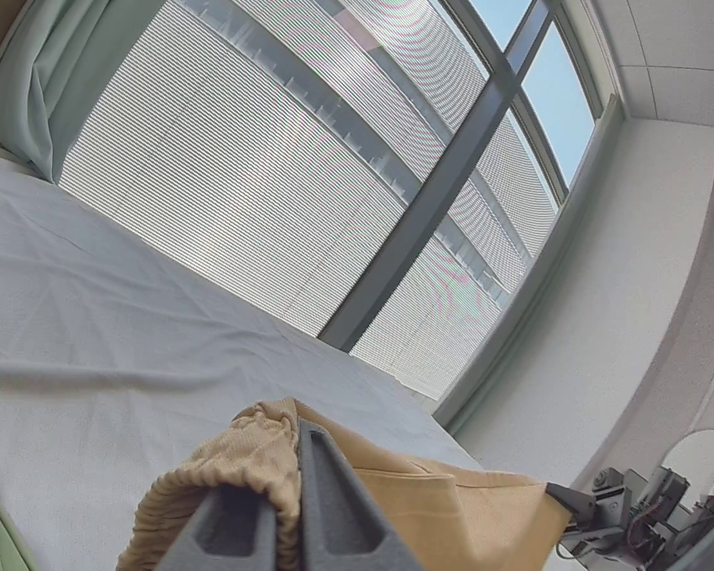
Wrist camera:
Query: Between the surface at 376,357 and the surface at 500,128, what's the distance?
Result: 1.34 m
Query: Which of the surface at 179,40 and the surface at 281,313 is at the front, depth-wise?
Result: the surface at 179,40
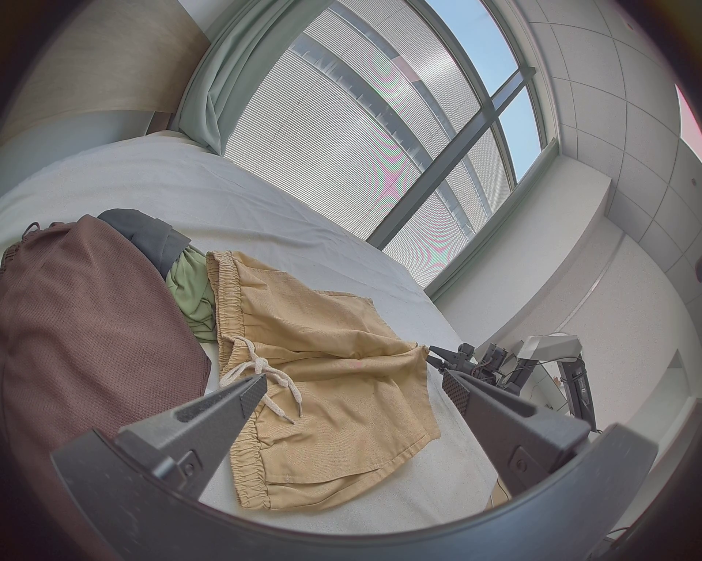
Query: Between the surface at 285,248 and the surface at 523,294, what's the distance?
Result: 2.16 m
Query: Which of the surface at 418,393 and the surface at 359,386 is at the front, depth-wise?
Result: the surface at 359,386
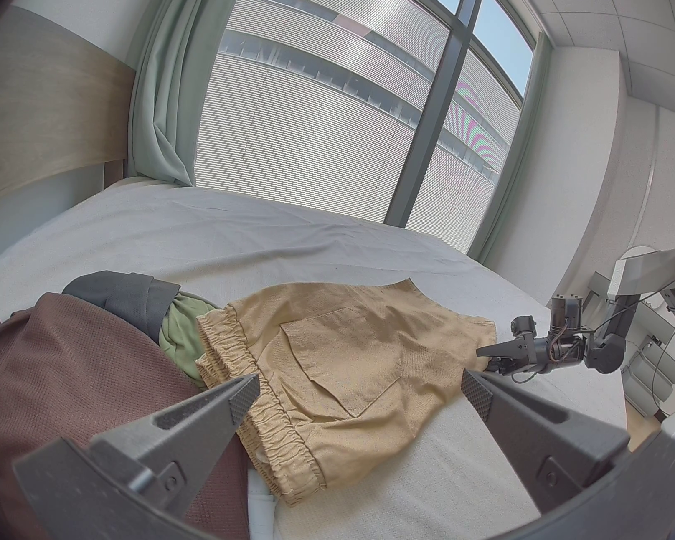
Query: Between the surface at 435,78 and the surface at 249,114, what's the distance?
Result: 1.23 m
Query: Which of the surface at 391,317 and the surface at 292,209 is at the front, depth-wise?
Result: the surface at 391,317
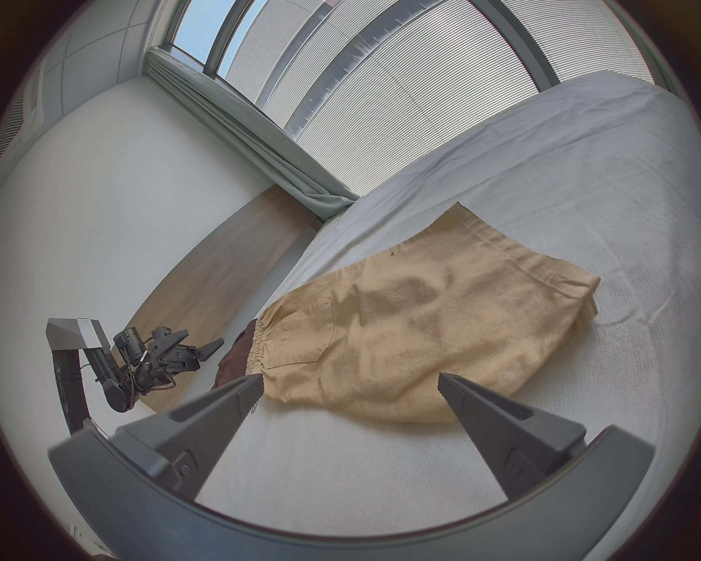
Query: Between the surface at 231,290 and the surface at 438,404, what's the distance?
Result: 1.01 m
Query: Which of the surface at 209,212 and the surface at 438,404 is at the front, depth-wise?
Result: the surface at 438,404
